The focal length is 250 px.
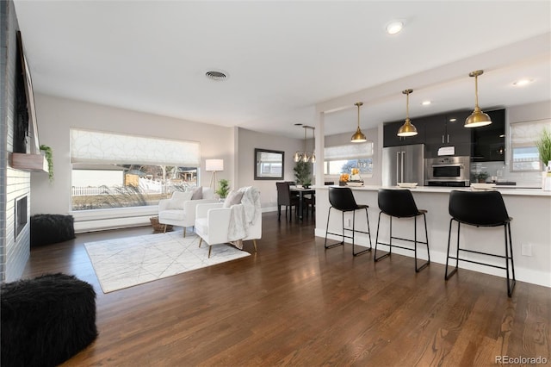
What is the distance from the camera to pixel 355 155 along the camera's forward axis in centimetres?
727

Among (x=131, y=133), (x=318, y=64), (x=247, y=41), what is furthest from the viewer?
(x=131, y=133)

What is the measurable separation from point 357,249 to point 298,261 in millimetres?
1102

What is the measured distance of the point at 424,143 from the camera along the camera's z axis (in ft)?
17.7

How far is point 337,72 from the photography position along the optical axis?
329cm

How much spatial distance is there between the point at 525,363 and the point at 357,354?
94 centimetres

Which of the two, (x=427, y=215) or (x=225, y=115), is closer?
(x=427, y=215)

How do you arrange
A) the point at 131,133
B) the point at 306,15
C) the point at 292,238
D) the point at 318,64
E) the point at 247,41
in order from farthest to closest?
the point at 131,133
the point at 292,238
the point at 318,64
the point at 247,41
the point at 306,15

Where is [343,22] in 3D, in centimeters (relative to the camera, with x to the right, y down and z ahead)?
(62, -145, 224)

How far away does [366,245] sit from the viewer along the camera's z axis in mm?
3861

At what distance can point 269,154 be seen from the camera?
7.87 meters

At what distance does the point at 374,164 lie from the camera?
22.2ft

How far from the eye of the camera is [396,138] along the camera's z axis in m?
5.84

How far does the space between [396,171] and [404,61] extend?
10.9ft

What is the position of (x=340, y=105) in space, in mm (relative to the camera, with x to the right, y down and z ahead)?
(1111, -1332, 4242)

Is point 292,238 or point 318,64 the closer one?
point 318,64

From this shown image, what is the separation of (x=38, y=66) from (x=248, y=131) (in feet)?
15.2

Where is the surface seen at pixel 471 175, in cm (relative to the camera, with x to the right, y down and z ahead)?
(390, -16, 494)

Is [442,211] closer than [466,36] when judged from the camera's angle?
No

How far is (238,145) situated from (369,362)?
19.9 feet

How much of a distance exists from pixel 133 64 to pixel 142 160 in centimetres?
279

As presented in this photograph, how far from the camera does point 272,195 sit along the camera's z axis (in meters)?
7.94

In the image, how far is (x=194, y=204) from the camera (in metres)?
4.39
